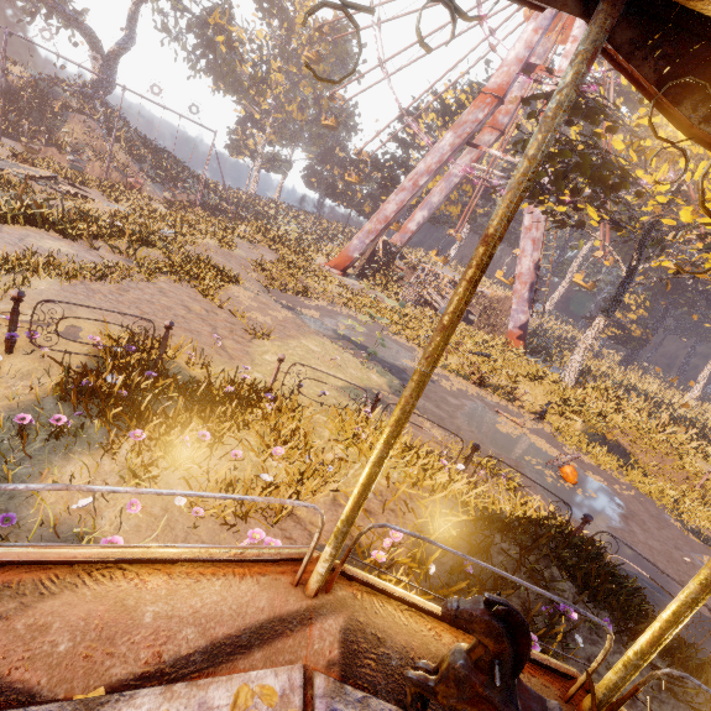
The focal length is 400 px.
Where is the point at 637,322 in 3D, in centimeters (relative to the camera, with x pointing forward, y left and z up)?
(4482, -3136, 374)

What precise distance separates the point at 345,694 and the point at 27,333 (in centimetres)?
624

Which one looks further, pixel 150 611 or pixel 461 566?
pixel 461 566

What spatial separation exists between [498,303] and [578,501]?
22.2 metres

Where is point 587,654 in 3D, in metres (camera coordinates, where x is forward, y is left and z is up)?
(4.49, -2.62, -3.38)

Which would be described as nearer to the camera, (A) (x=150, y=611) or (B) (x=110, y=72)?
(A) (x=150, y=611)

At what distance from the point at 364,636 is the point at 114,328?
7486mm

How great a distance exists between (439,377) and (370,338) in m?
3.61

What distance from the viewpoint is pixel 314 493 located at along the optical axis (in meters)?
5.14

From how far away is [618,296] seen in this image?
18.1 meters

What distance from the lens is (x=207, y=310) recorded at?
10.7 meters

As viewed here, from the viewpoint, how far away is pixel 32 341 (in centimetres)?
575

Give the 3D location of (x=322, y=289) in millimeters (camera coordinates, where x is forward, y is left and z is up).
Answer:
(22551, 1928, 3746)

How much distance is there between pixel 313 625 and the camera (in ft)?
7.78

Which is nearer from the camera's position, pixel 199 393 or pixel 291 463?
pixel 291 463

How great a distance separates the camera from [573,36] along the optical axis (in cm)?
2615

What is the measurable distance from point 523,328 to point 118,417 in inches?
1072

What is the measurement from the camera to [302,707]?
1.98 meters

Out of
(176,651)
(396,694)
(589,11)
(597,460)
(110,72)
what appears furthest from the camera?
(110,72)

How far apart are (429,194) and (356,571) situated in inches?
1482

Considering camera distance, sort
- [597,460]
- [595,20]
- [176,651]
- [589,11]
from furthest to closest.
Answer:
[597,460], [176,651], [589,11], [595,20]

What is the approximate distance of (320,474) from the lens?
5.58m

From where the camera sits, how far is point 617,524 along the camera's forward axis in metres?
10.2
